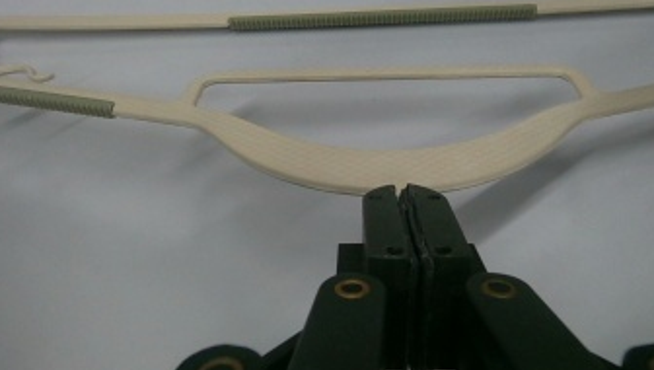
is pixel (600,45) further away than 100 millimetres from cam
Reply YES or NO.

YES

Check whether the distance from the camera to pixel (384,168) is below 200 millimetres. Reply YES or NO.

YES

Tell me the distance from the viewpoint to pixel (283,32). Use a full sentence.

Pixel (283,32) is at a depth of 212 millimetres.

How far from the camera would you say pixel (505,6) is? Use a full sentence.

From the look of it, pixel (505,6) is 204 millimetres from the camera.

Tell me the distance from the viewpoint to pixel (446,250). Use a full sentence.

Looking through the camera, pixel (446,250) is about 75 millimetres away.

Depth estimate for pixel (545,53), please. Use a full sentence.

The range from the camera to pixel (545,53) is 191 millimetres.

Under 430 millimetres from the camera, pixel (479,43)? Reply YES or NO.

YES

